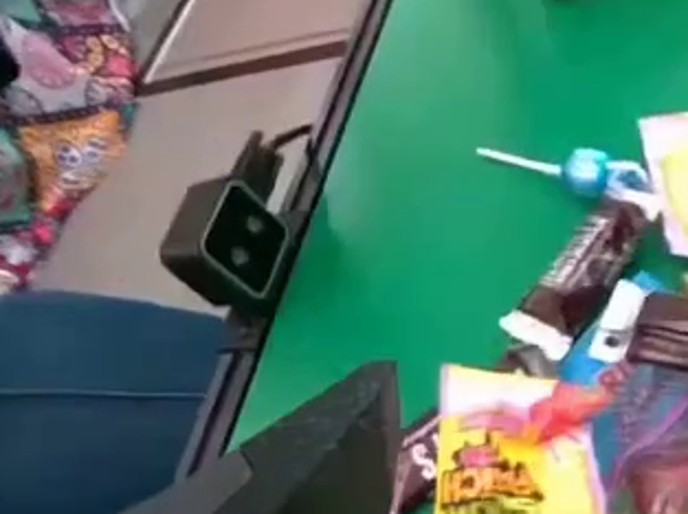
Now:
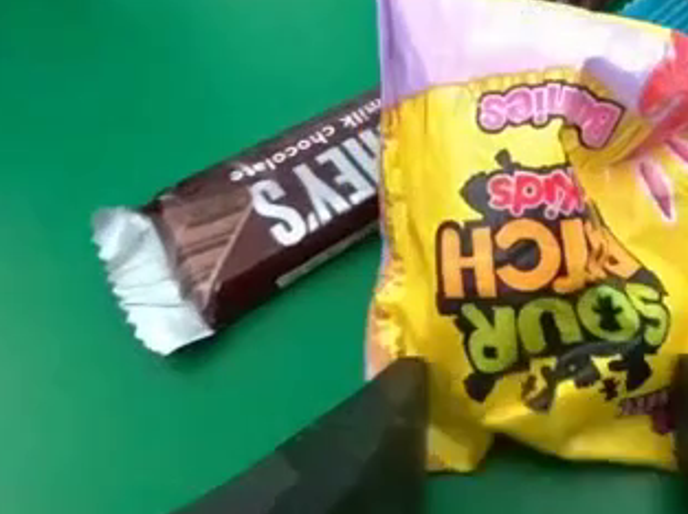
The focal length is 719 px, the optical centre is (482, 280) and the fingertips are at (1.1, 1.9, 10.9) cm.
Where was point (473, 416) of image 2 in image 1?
out of view
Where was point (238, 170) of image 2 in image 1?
[406, 438]
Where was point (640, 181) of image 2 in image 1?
[548, 450]
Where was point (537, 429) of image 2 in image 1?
out of view
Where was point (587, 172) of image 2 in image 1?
[515, 447]
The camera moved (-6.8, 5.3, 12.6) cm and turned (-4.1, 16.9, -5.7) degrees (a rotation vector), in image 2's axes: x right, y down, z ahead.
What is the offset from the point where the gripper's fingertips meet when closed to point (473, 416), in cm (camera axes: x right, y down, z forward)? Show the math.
In image 1: out of view, so can't triangulate
Depth by eye ≈ 10.3 cm
Right of the camera = (x - centre x) · depth / focal length = (473 - 482) · 10.3 / 719 = -0.1 cm
Down from the camera = (y - centre y) · depth / focal length = (416 - 280) · 10.3 / 719 = 1.9 cm
Offset = (right, down, depth) - fingertips = (-0.1, 1.9, 10.3) - (1.1, 1.9, 10.9) = (-1.2, 0.0, -0.6) cm
Would the fingertips close on that exact spot? yes
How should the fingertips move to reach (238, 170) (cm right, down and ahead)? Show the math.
In image 1: (406, 438)
Lens distortion: small
Without the rotation = (406, 438) rotated by (4.1, -16.9, 5.7) degrees = (166, 375)
Parallax in y = 375 - 170 = 205 px
Pixels from centre = 375 - 280 = 95 px
Depth = (focal length · move down - pixels from centre · move ahead) / parallax = (719 · 5.3 - 95 · 12.6) / 205 = (3810.7 - 1197) / 205 = 2613.7 / 205 = 12.7 cm
Right of the camera = (x - centre x) · depth / focal length = (238 - 482) · 12.7 / 719 = -4.3 cm
Down from the camera = (y - centre y) · depth / focal length = (170 - 280) · 12.7 / 719 = -1.9 cm
Offset = (right, down, depth) - fingertips = (-4.3, -1.9, 12.7) - (1.1, 1.9, 10.9) = (-5.4, -3.8, 1.8) cm
Would the fingertips close on that exact spot? no
